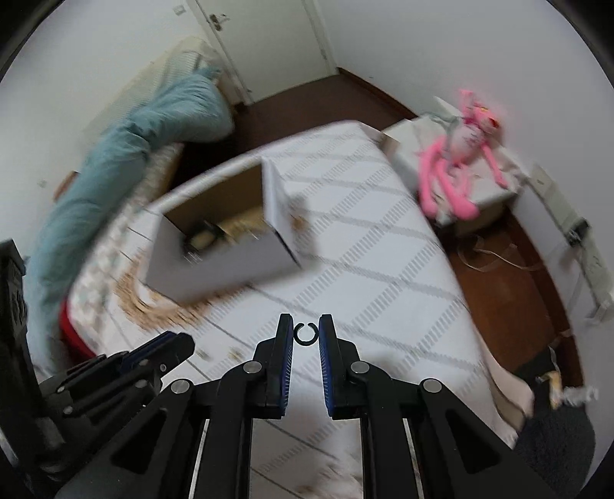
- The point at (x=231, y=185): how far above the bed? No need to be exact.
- 5 centimetres
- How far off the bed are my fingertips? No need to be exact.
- 9 centimetres
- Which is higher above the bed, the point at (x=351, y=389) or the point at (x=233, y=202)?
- The point at (x=351, y=389)
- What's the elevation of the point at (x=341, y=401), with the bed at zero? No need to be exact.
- 14 centimetres
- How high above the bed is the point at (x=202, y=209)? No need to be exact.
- 4 centimetres
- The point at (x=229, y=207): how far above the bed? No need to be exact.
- 2 centimetres
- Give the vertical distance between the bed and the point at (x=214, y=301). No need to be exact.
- 0 centimetres
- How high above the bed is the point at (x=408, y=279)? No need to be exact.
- 0 centimetres
